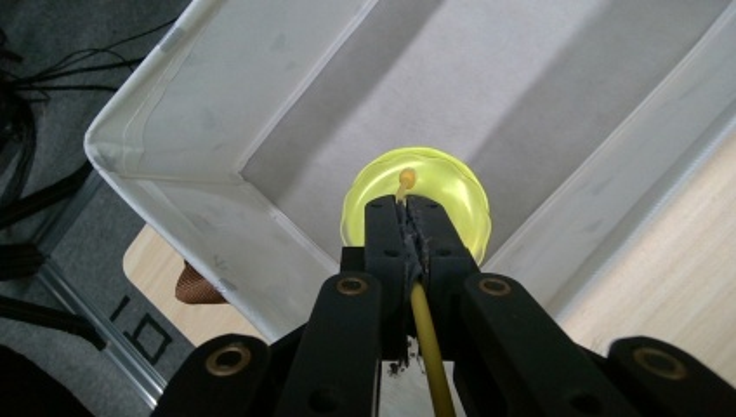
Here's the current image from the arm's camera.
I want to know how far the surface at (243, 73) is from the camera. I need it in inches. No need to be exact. 13 in
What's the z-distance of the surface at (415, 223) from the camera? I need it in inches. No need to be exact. 4 in
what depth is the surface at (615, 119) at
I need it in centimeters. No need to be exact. 35 cm
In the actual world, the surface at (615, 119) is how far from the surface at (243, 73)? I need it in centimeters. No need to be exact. 34 cm
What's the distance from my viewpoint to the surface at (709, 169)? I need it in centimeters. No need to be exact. 34 cm
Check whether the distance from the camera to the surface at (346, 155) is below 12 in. No
